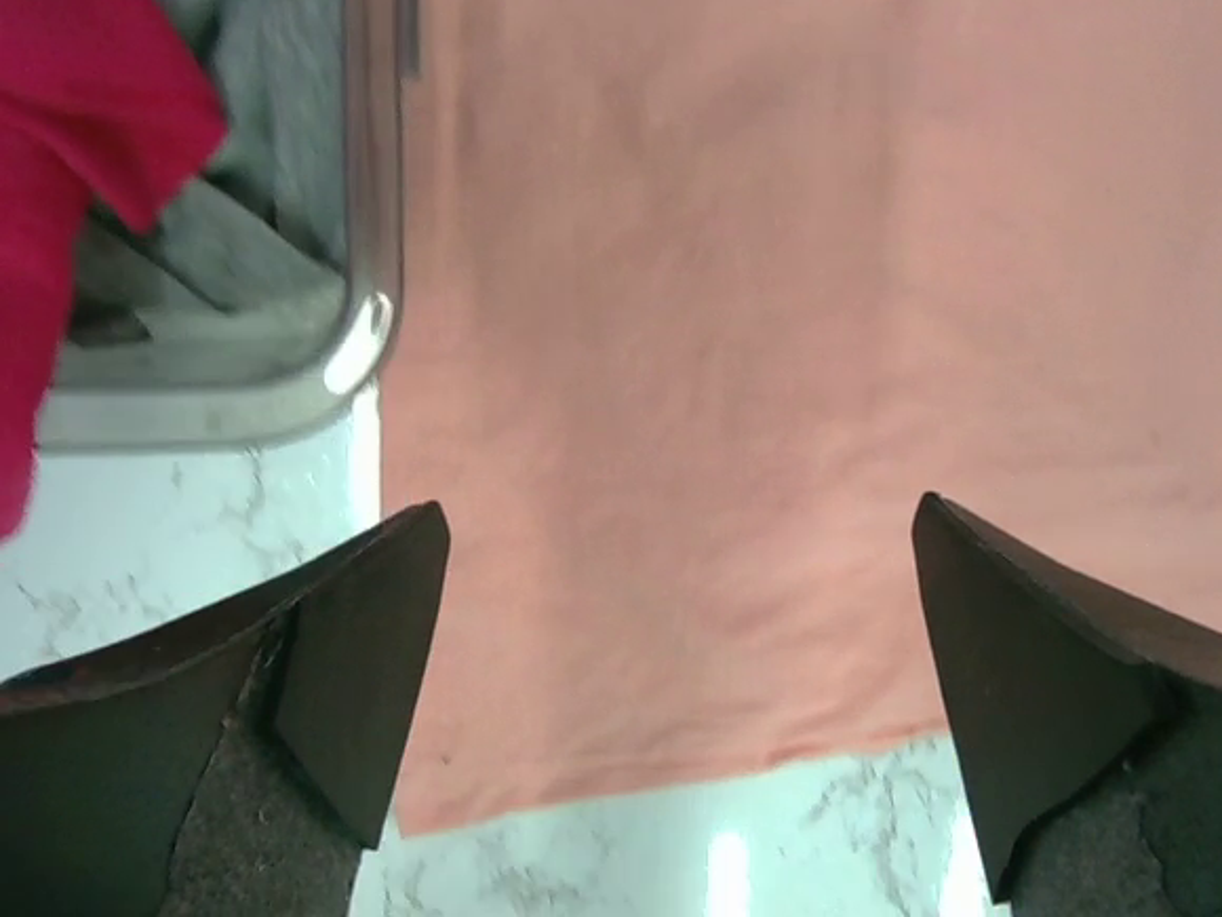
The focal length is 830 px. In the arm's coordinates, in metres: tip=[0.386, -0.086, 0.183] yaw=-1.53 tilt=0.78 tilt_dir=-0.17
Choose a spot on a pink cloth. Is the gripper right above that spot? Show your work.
Pink cloth: at (110, 110)
Where the gripper would land: (595, 411)
Gap right in the image ≈ -0.126 m
Gap up in the image ≈ 0.088 m
Image right, in the arm's axes = (cos(yaw), sin(yaw)) = (cos(-1.53), sin(-1.53)) = (0.041, -0.999)
Image up, in the arm's axes = (-sin(yaw), cos(yaw)) = (0.999, 0.041)
Move = gap right · image right + gap up · image up = -0.126 · (0.041, -0.999) + 0.088 · (0.999, 0.041) = (0.083, 0.129) m
New position = tip + move = (0.386, -0.086) + (0.083, 0.129) = (0.469, 0.043) m
Length of the move = √(0.083² + 0.129²) = 0.153 m
Lined up (within 0.02 m)? 0.153 ≥ 0.02, so no
